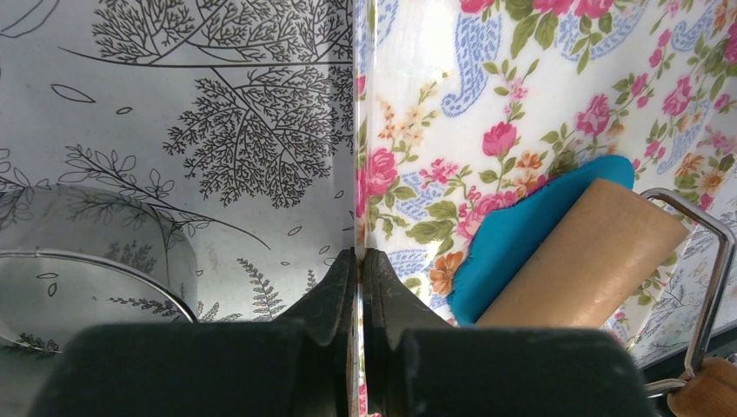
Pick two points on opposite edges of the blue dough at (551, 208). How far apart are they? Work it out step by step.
True size ≈ 10.3 cm
Endpoints: (447, 297), (613, 156)
Size in the image = sqrt((613 - 447)^2 + (297 - 156)^2) = 218 px
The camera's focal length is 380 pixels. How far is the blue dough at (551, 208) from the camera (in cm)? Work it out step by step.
Distance from the camera = focal length * true size / size in the image = 380 * 10.3 / 218 = 18.0 cm
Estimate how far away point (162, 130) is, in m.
0.107
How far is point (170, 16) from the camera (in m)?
0.095
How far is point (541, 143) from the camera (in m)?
0.158
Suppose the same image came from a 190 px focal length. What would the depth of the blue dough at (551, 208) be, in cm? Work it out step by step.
Distance from the camera = focal length * true size / size in the image = 190 * 10.3 / 218 = 9.0 cm
